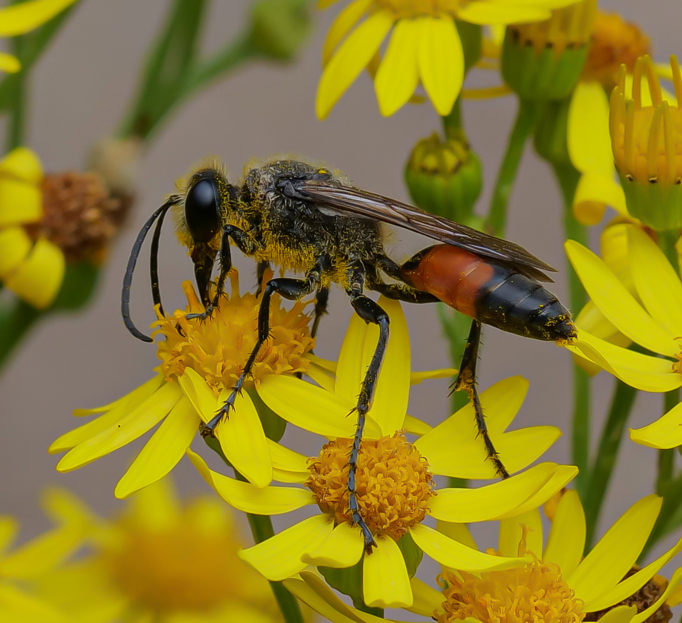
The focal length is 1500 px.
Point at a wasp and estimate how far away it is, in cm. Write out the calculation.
Pixel: (353, 262)
Edge pixels: (152, 214), (575, 333)
Size in the image = √((575 − 152)² + (333 − 214)²) = 439 px
True size ≈ 2.4 cm
Depth = focal length × true size / size in the image = 1500 × 2.4 / 439 = 8.2 cm
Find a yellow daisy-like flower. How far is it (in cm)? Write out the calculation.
Pixel: (386, 473)
Edge pixels: (217, 492), (575, 468)
Size in the image = √((575 − 217)² + (492 − 468)²) = 359 px
True size ≈ 1.7 cm
Depth = focal length × true size / size in the image = 1500 × 1.7 / 359 = 7.1 cm
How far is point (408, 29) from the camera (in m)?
0.084
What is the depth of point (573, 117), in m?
0.086
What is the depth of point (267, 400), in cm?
7.3
